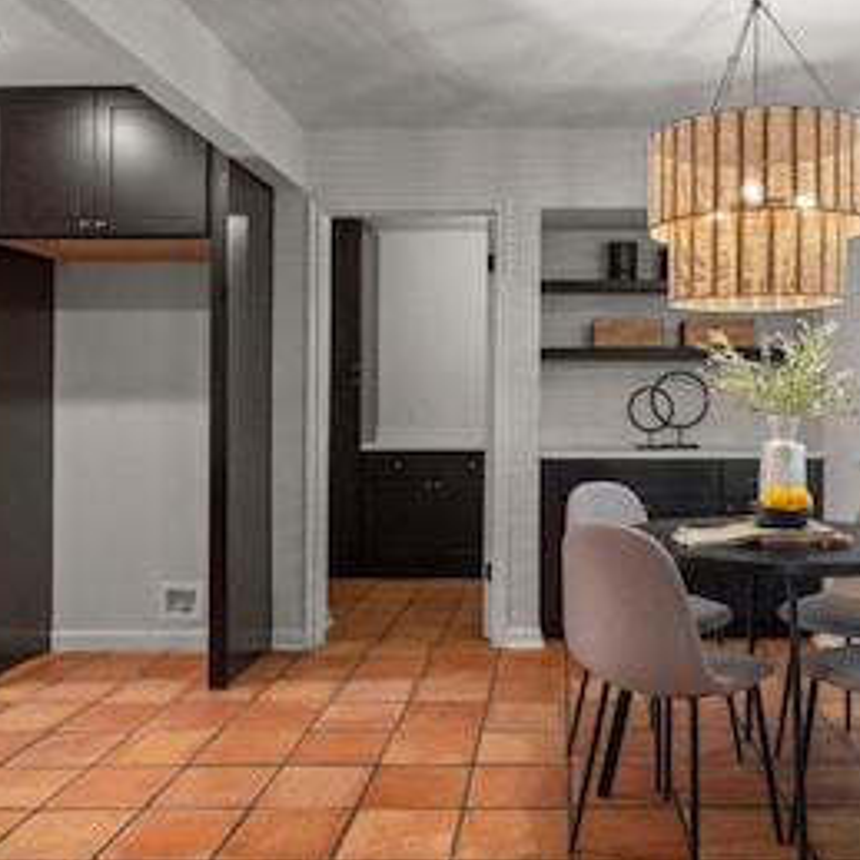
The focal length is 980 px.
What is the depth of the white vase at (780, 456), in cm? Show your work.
Edges: (785, 416), (785, 508)
True size ≈ 28.4 cm
Size in pixels = 508 - 416 = 92 px
Distance from the camera = focal length · true size / size in pixels = 980 · 28.4 / 92 = 302.5 cm
